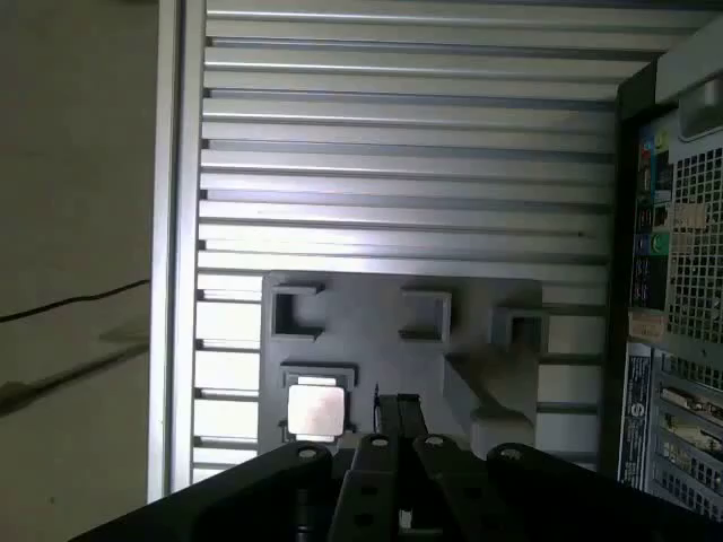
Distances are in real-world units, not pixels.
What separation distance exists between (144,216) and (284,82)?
0.97 meters

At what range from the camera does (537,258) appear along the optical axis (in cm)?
34.8

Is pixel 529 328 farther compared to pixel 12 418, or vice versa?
pixel 12 418

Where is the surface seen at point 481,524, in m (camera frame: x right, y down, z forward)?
(0.021, 0.044, 0.078)

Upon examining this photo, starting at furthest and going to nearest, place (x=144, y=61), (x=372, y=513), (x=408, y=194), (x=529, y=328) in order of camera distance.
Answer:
(x=144, y=61), (x=408, y=194), (x=529, y=328), (x=372, y=513)

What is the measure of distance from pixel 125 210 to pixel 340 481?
125.0 cm

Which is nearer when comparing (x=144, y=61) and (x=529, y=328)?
(x=529, y=328)

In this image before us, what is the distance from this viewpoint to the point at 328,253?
351mm

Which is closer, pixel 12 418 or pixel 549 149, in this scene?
pixel 549 149

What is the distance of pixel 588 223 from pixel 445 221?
0.11m

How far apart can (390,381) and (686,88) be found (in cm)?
27.1

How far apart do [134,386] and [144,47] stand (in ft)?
2.94

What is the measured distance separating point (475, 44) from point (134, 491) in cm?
135.4

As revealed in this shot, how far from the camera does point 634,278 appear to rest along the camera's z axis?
12.75 inches

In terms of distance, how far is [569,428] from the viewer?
0.35 metres

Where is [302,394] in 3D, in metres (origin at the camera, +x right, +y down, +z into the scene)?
(-0.045, 0.088, 0.333)

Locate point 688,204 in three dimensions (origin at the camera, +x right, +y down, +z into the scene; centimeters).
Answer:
(20.1, -4.4, 27.2)

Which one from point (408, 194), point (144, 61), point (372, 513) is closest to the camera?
point (372, 513)

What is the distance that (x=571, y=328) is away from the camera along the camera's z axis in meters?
0.35

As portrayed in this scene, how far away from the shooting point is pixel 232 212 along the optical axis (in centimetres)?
35.1

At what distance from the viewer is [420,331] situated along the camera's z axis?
344mm

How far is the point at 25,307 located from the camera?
118.4 cm

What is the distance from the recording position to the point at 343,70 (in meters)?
0.35
